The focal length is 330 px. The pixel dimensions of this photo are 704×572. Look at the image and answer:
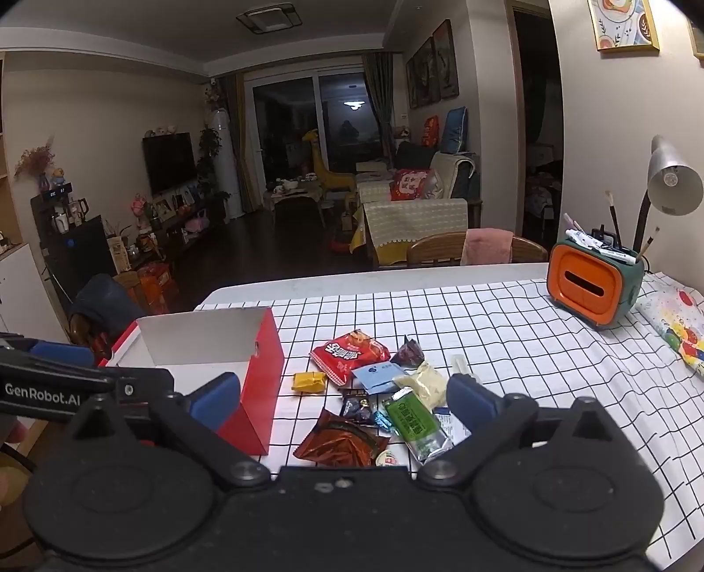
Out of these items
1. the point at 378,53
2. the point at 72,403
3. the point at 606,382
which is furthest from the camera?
the point at 378,53

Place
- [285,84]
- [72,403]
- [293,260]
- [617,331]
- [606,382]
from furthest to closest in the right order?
[285,84] → [293,260] → [617,331] → [606,382] → [72,403]

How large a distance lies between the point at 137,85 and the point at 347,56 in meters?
2.994

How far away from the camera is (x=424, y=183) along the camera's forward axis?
2419 millimetres

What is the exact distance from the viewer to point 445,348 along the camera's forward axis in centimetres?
54.8

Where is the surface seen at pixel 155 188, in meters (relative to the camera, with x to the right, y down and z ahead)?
(-2.179, -1.279, 3.166)

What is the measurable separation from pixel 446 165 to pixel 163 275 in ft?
7.949

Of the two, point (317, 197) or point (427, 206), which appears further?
point (317, 197)

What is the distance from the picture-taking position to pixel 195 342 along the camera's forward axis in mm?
553

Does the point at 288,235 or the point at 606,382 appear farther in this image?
the point at 288,235

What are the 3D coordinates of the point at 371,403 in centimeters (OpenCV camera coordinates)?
(3.8, 14.7, 45.0)

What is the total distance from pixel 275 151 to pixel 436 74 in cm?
302.5

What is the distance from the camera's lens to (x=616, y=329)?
503mm

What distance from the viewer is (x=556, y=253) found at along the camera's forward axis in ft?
1.860

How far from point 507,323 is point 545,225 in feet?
10.684

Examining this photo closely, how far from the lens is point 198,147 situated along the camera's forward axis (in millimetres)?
4081

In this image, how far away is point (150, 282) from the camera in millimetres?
2104

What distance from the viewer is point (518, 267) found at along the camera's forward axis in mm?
782

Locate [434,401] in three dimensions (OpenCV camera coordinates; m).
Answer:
(0.122, 0.138, 0.419)

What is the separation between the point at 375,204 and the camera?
84.39 inches

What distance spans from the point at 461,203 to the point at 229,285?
1930 millimetres

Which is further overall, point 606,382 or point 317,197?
point 317,197

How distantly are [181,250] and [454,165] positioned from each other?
9.260ft
